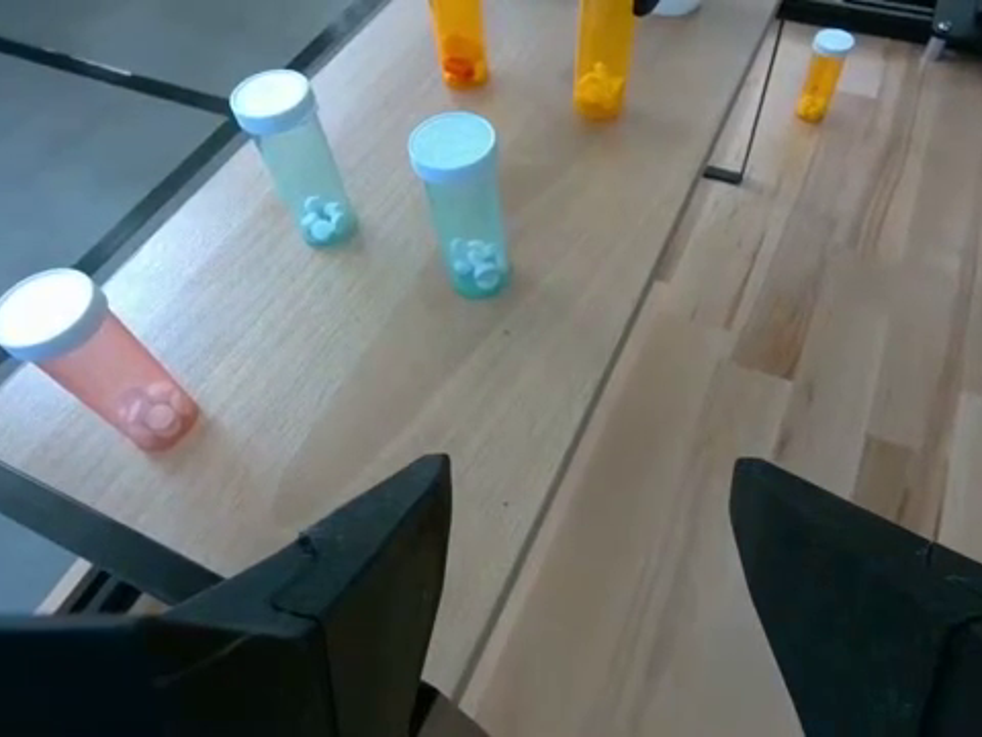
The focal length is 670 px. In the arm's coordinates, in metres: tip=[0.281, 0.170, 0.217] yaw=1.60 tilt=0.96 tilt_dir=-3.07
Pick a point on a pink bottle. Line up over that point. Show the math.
Pink bottle: pixel (91, 359)
Where the gripper would land: (604, 711)
Gap right in the picture: about -0.133 m
Gap up in the picture: about 0.057 m
Picture right, in the arm's axes = (cos(yaw), sin(yaw)) = (cos(1.60), sin(1.60)) = (-0.029, 1.000)
Picture up, in the arm's axes = (-sin(yaw), cos(yaw)) = (-1.000, -0.029)
Move = gap right * picture right + gap up * picture up = -0.133 * (-0.029, 1.000) + 0.057 * (-1.000, -0.029) = (-0.053, -0.135) m
Goal = tip + move = (0.281, 0.170) + (-0.053, -0.135) = (0.228, 0.035) m
Length of the move = sqrt((-0.053)^2 + (-0.135)^2) = 0.145 m
Lined up before the move (within 0.02 m)? 0.145 >= 0.02, so no
